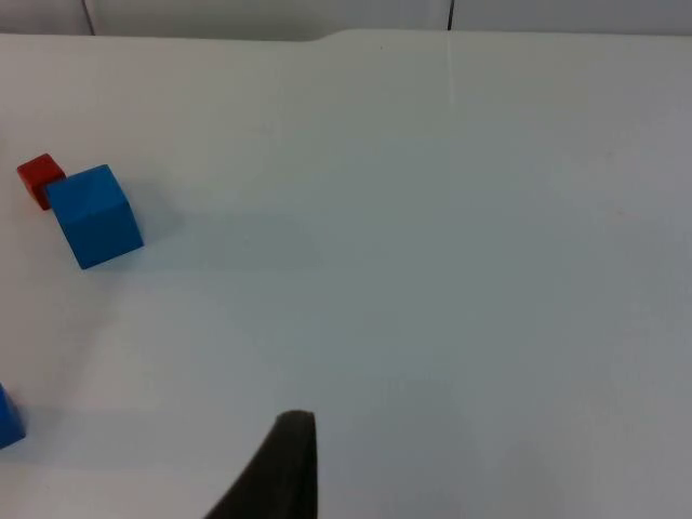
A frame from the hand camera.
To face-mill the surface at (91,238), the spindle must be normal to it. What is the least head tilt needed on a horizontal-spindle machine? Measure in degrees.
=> 2 degrees
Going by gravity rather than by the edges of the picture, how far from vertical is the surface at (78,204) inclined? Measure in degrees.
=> 90 degrees
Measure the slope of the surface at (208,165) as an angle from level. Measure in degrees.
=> 0 degrees
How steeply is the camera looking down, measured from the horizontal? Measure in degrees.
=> 48 degrees
